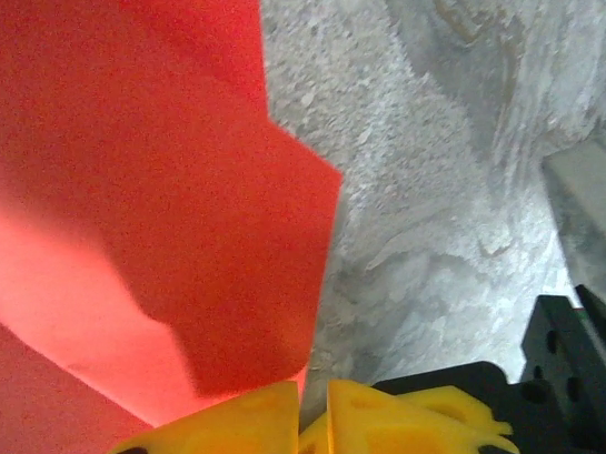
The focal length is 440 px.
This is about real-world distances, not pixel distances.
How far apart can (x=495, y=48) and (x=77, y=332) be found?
0.497 ft

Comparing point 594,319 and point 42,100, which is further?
point 594,319

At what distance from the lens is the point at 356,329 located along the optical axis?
0.440 feet

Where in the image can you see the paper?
(110, 195)

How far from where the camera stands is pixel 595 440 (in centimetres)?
9.6

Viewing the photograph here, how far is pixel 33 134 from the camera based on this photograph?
2.27 inches

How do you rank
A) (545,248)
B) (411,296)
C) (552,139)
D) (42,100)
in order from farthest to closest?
(545,248)
(552,139)
(411,296)
(42,100)

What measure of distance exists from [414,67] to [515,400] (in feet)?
0.297

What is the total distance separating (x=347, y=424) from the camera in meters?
0.069

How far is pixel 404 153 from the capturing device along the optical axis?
127 millimetres

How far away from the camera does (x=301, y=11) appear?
8.7cm

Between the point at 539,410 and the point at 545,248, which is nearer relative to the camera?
the point at 539,410

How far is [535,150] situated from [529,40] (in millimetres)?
57

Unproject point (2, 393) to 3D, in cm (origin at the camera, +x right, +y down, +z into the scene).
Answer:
(-4.6, 2.6, 6.6)

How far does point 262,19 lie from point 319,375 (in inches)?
3.73

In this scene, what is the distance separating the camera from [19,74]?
56 millimetres

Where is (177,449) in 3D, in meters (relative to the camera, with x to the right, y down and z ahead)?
(-0.018, 0.033, 0.063)

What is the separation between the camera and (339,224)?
114 mm
